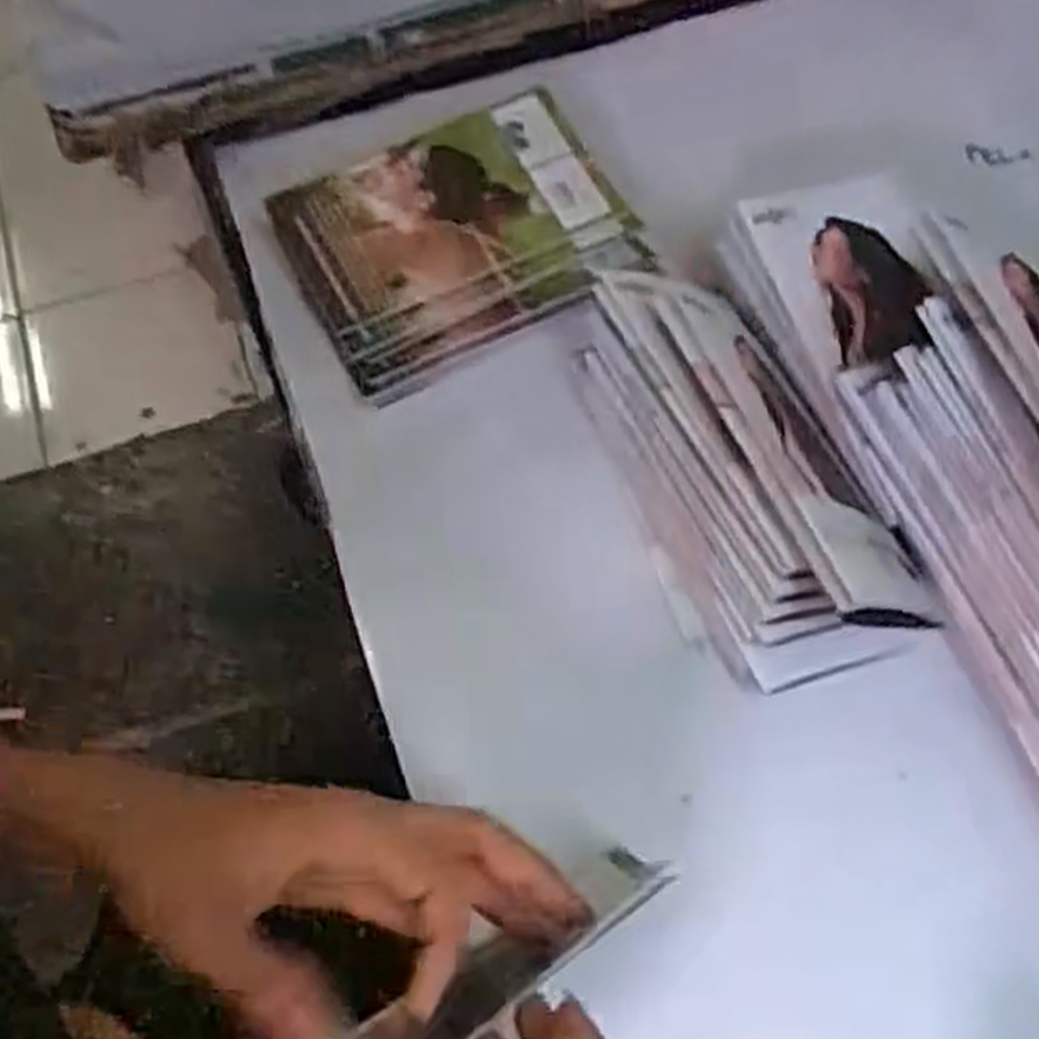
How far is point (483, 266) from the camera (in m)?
0.619
